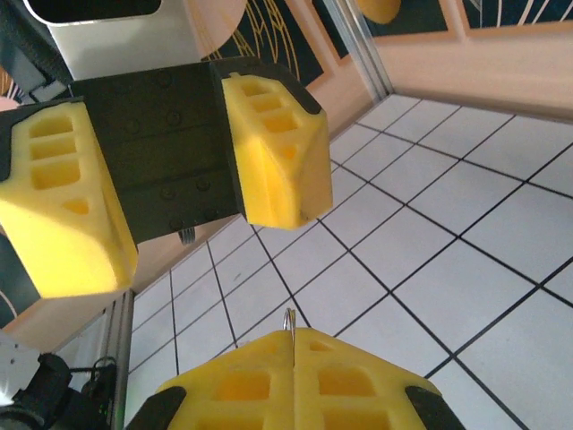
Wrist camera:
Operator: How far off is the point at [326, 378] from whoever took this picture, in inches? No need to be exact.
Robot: 3 in
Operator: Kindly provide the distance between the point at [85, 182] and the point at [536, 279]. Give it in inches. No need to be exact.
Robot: 15 in
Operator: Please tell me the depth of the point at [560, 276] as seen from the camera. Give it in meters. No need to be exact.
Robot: 0.31 m
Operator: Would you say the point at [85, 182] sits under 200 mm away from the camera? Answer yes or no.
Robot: yes
